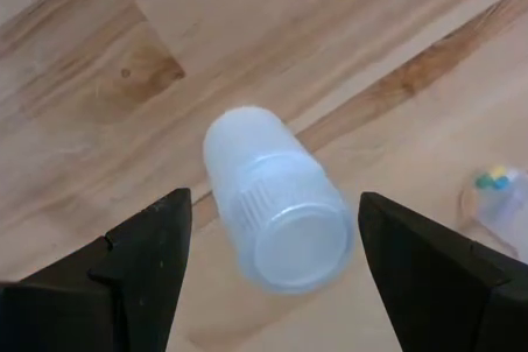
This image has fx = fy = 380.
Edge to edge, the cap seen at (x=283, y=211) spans 3.0cm.
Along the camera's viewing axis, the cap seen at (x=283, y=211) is 9.0cm out.
